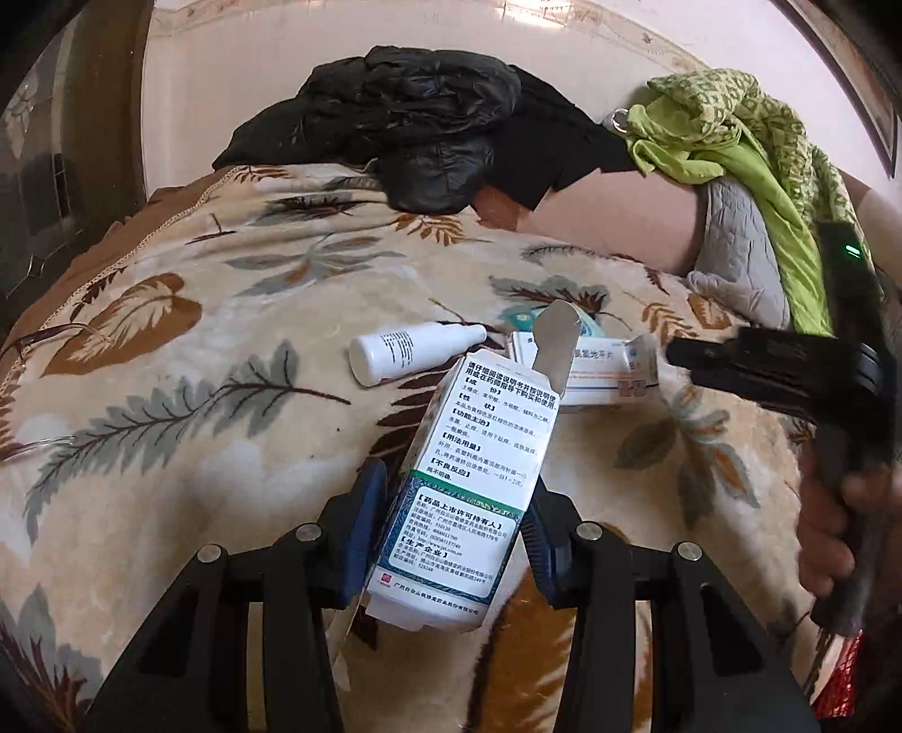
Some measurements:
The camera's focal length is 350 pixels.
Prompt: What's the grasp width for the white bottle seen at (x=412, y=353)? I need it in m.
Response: That'd be about 0.029 m.

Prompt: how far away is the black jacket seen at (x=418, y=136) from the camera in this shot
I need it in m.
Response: It's roughly 0.408 m from the lens.

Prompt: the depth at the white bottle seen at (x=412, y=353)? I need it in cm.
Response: It's 20.0 cm away.

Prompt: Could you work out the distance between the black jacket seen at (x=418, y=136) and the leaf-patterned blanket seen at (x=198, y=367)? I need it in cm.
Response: Just about 42.2 cm.

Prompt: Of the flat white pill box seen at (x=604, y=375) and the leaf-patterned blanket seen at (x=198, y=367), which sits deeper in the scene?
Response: I think the flat white pill box.

